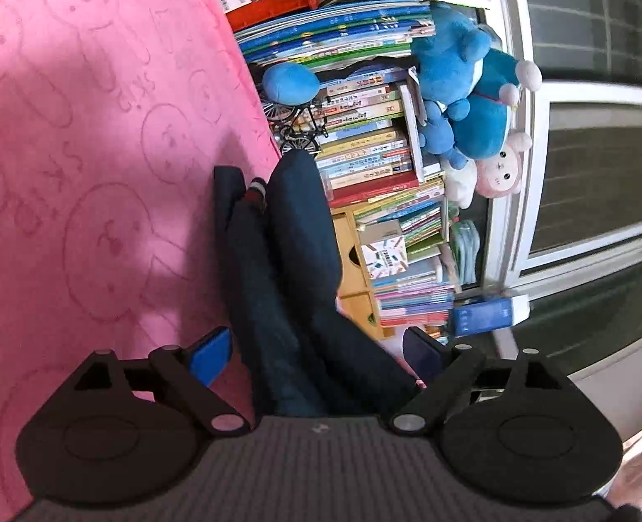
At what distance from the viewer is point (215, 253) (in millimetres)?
232

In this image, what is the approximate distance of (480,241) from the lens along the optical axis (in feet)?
2.972

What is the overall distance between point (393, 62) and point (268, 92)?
192mm

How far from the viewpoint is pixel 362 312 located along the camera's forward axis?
79.1 cm

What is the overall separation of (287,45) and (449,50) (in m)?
0.239

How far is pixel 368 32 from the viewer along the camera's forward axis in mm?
334

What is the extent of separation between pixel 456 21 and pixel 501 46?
142 mm

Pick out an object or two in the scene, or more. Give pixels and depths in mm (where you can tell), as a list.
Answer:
- small model bicycle (298, 130): 473 mm
- dark navy garment (288, 258)
- pink bed sheet (93, 175): 119 mm
- window (590, 175)
- red-and-white striped cuff (257, 192)

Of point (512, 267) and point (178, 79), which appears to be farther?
point (512, 267)

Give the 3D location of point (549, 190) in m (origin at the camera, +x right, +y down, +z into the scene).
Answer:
(0.705, -0.216, 0.749)

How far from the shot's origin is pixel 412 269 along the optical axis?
751mm

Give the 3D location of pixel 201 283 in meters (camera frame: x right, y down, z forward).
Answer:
(-0.083, 0.016, 0.205)

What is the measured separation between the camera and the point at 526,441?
0.046m

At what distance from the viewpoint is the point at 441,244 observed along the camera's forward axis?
731 mm

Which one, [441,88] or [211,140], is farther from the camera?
[441,88]

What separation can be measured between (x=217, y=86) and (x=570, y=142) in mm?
913

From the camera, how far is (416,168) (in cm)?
53.0
